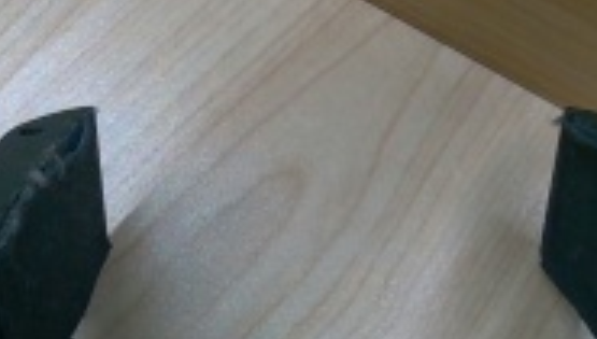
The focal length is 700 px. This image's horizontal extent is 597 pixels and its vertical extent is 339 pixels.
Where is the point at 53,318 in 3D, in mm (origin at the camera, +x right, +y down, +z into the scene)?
(-27, 16, 75)

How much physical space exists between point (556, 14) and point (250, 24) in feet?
0.164

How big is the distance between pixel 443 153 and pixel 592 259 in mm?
33

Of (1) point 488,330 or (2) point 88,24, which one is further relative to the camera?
(2) point 88,24

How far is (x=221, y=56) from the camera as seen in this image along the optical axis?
119mm

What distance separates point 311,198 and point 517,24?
0.042 meters

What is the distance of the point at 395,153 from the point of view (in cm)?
11.2

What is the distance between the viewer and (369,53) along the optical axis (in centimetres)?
12.0

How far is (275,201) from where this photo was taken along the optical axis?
108 mm

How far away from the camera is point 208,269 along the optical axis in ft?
0.337

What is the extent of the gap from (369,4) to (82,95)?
52 mm

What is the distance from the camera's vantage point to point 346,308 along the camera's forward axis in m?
0.101

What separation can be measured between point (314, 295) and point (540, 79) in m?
0.051

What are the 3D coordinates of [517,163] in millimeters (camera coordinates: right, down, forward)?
(35, -1, 112)

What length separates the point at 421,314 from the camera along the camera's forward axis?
0.331 ft

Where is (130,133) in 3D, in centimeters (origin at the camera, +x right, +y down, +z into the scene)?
(-2.7, -0.6, 11.2)

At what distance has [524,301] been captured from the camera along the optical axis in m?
0.102

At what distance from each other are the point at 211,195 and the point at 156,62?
2.6cm

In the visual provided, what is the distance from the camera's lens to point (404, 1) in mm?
120
